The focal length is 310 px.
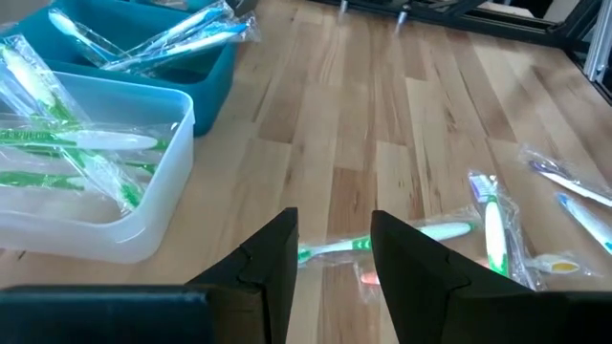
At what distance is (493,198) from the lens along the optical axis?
0.286 meters

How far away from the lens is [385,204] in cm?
29.2

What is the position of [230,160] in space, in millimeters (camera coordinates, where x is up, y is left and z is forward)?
(15, 75, 302)

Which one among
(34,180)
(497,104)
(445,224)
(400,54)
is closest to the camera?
(34,180)

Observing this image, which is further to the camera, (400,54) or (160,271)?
(400,54)

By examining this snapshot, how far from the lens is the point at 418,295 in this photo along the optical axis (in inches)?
2.82

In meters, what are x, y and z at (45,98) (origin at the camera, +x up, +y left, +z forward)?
(0.057, 0.195, 0.228)

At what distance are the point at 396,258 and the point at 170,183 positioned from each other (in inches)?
7.70

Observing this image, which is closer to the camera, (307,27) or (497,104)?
(497,104)

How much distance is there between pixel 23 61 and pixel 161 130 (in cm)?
11.6

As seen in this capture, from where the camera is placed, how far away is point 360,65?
0.453m

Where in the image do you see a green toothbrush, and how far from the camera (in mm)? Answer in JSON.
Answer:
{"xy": [446, 230], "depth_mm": 271}

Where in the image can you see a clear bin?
(143, 205)

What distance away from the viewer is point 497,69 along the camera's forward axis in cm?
50.8

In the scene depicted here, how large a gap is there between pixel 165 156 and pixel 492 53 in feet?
1.887

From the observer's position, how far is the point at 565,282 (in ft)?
0.857

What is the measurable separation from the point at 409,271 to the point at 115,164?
22.8 centimetres

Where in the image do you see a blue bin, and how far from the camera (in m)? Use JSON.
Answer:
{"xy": [206, 82], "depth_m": 0.267}

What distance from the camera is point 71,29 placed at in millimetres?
305

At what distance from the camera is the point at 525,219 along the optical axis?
30.2 centimetres
